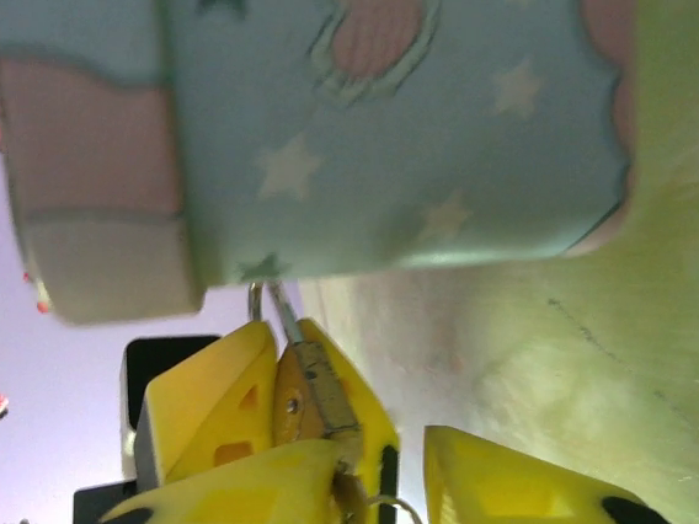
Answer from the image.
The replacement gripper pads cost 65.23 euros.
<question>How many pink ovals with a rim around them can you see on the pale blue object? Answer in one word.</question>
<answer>One</answer>
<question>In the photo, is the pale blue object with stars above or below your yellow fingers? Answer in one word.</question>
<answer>Above</answer>
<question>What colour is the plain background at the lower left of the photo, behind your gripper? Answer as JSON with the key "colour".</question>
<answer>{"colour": "light purple"}</answer>
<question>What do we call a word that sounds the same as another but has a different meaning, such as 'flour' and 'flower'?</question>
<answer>Such a word is called a homophone.</answer>
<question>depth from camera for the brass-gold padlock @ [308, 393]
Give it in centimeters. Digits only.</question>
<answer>9.8</answer>
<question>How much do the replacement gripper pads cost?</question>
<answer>The replacement gripper pads cost 65.23 euros.</answer>
